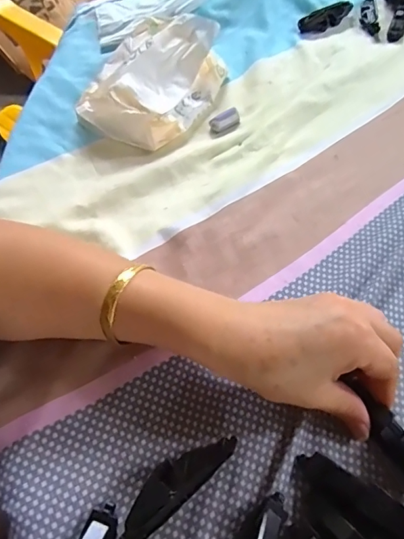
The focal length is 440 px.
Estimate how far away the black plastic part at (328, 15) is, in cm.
51.9
